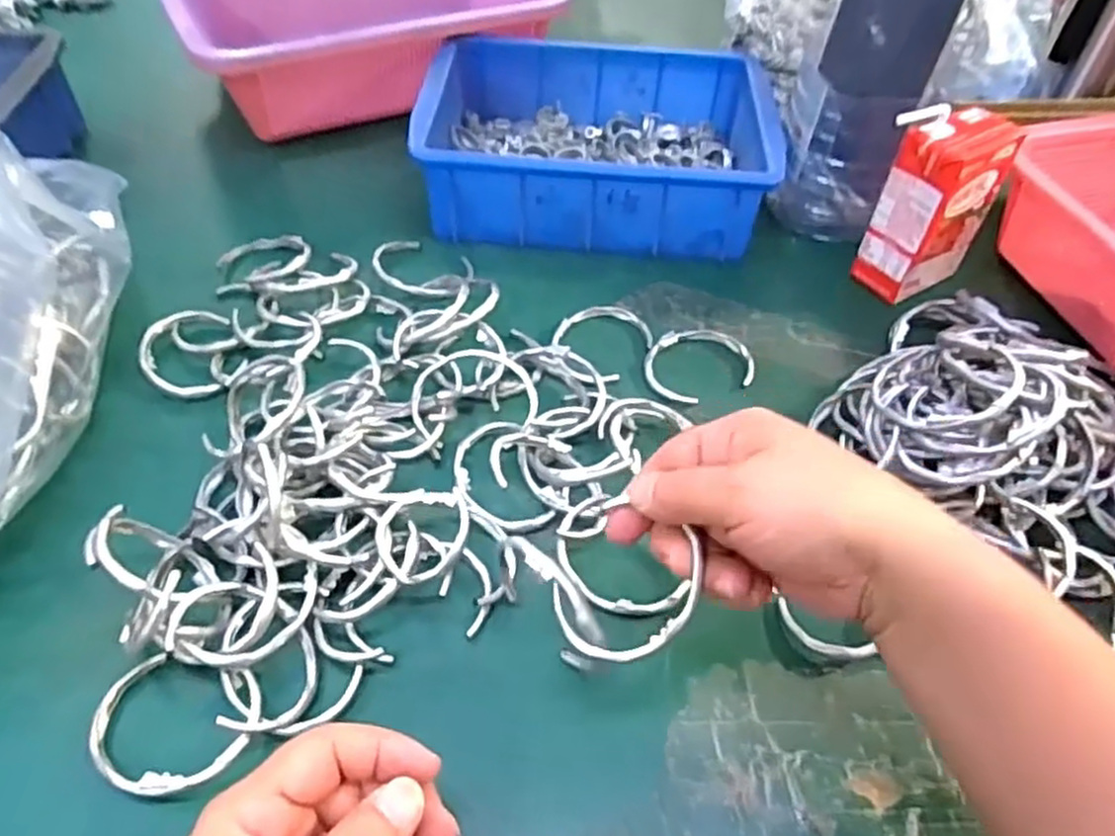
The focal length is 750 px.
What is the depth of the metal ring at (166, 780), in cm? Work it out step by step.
Edges: (112, 685), (210, 780)
Physical size ≈ 5.5 cm
Apparent size = √((210 - 112)² + (780 - 685)²) = 136 px
Distance = focal length × physical size / apparent size = 750 × 5.5 / 136 = 30.3 cm
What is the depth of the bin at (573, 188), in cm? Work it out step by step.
Edges: (406, 136), (785, 159)
Physical size ≈ 28.1 cm
Apparent size = √((785 - 406)² + (159 - 136)²) = 380 px
Distance = focal length × physical size / apparent size = 750 × 28.1 / 380 = 55.5 cm
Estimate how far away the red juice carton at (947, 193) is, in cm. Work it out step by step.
Edges: (981, 107), (884, 300)
Physical size ≈ 13.8 cm
Apparent size = √((981 - 884)² + (300 - 107)²) = 216 px
Distance = focal length × physical size / apparent size = 750 × 13.8 / 216 = 47.9 cm
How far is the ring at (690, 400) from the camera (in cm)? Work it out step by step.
Edges: (643, 367), (755, 367)
Physical size ≈ 6.9 cm
Apparent size = 755 - 643 = 112 px
Distance = focal length × physical size / apparent size = 750 × 6.9 / 112 = 46.2 cm
